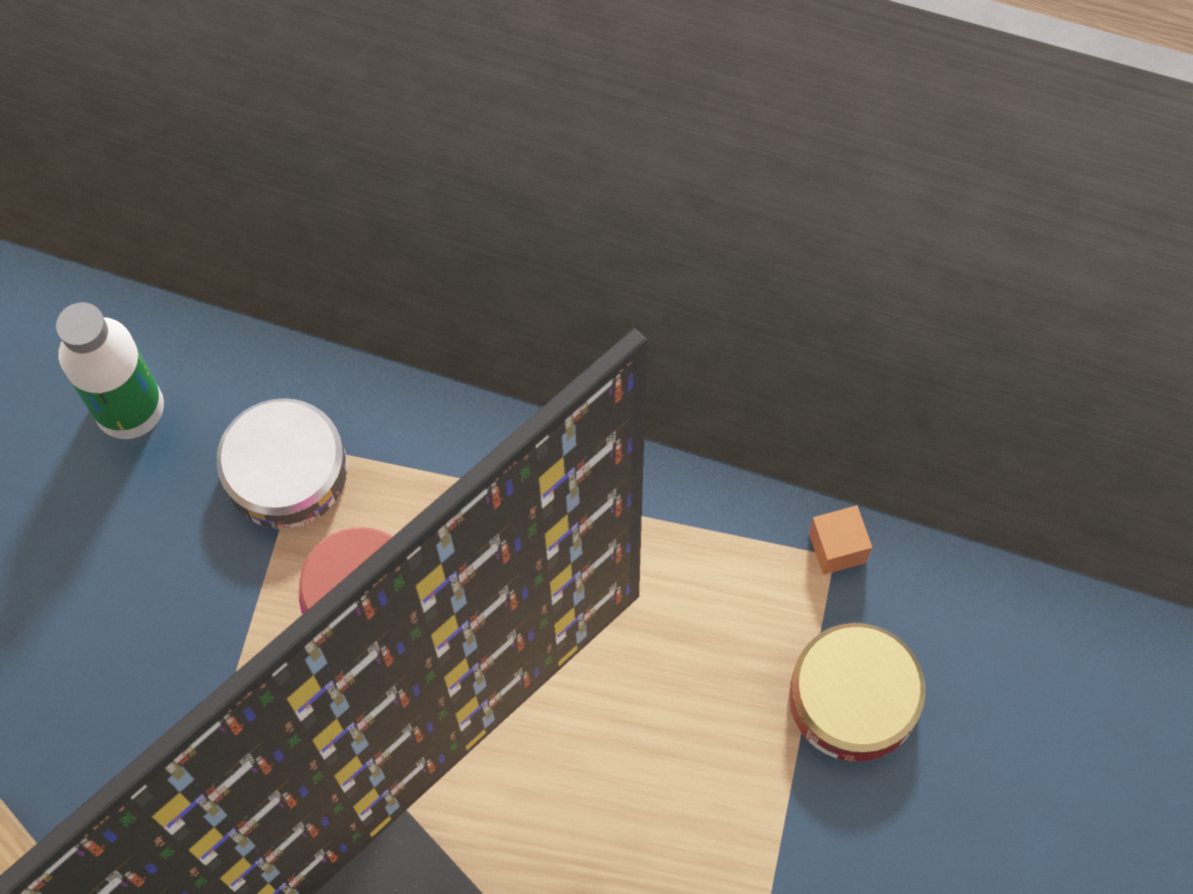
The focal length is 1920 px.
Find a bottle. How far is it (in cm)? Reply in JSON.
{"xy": [107, 372], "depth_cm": 124.3}
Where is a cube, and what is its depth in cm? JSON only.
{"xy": [840, 539], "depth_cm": 126.4}
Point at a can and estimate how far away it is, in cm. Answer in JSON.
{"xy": [282, 463], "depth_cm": 128.5}
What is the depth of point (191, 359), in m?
1.354
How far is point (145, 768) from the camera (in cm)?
76.0
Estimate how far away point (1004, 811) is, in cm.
122.5
